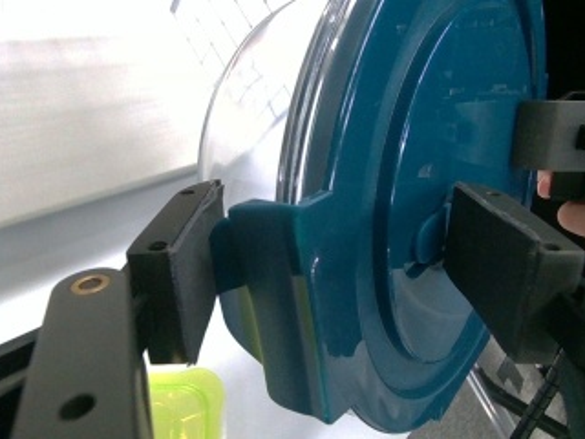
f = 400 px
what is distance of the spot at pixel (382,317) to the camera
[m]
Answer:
0.102 meters.
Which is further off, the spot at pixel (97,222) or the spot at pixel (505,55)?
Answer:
The spot at pixel (97,222).
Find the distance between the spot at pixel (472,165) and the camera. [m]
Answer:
0.135 meters.
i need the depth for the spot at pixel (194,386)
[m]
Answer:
0.230 meters.
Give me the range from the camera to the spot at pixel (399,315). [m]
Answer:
0.106 meters.
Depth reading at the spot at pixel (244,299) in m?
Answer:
0.103 meters.
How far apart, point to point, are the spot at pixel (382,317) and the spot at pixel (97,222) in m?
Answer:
0.248 meters.
